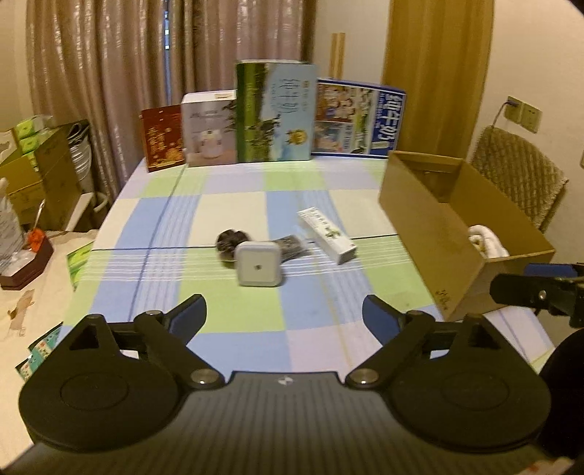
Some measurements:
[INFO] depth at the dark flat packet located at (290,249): 440 millimeters.
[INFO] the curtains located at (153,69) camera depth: 1192 millimeters.
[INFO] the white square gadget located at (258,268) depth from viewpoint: 383 millimeters.
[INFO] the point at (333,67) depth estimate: 1048 millimeters.
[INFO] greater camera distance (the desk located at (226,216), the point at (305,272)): The desk located at (226,216).
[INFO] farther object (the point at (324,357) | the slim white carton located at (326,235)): The slim white carton located at (326,235).
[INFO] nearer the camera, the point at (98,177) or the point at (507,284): The point at (507,284).
